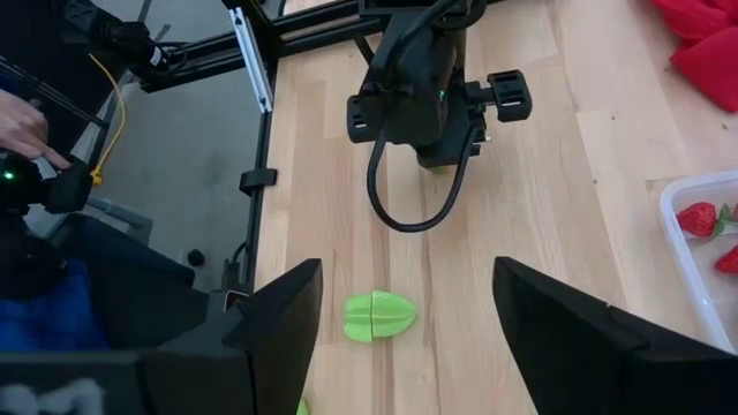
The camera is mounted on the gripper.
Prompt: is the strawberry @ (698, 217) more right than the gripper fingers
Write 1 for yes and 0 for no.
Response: 1

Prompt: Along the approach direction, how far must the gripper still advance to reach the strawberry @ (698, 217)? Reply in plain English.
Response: The approach-axis offset between the TCP and the strawberry @ (698, 217) is 0.226 m.

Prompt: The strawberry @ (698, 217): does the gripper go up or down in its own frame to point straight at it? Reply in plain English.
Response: In the gripper's frame, pointing straight at the strawberry @ (698, 217) requires the gripper to move down.

